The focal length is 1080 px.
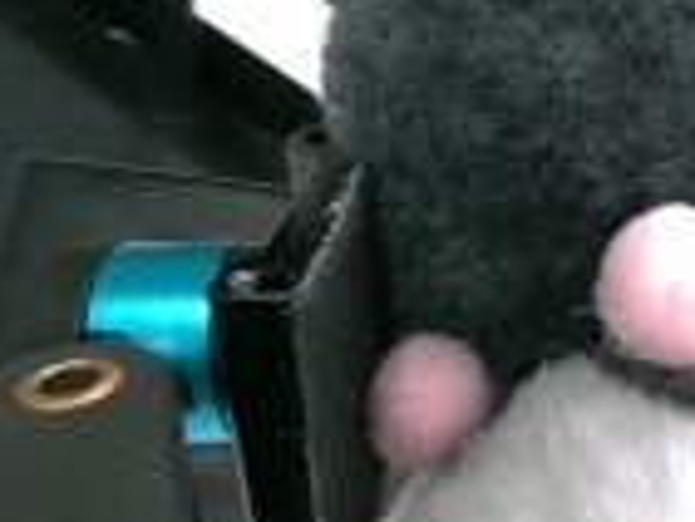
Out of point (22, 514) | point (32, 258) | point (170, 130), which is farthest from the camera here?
point (170, 130)

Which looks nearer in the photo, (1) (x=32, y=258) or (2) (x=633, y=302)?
(2) (x=633, y=302)

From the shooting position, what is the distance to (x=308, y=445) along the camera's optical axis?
8.5cm

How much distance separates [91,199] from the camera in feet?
1.01

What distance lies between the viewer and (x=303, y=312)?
0.08m

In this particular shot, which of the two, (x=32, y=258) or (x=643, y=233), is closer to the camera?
(x=643, y=233)

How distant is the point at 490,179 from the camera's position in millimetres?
89

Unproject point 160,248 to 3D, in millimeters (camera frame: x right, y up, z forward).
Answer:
(-15, 1, 97)

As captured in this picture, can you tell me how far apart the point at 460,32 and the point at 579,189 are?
0.63 inches

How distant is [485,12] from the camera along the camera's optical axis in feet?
0.28

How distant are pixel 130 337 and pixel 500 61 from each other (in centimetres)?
3.6

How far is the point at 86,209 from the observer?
30.6 cm

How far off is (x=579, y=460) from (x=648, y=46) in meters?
0.03

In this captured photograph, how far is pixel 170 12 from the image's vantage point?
0.30 metres

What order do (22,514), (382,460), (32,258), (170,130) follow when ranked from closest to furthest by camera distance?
(22,514)
(382,460)
(32,258)
(170,130)

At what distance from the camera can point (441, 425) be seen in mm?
90

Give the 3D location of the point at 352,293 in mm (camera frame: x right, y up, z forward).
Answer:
(1, -3, 91)

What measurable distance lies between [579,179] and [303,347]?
2.5 centimetres

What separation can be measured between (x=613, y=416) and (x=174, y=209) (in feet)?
0.77

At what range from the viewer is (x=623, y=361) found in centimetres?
8.3

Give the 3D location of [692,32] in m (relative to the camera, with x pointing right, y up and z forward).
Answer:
(0.027, 0.018, 0.080)

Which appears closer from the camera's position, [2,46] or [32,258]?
[32,258]
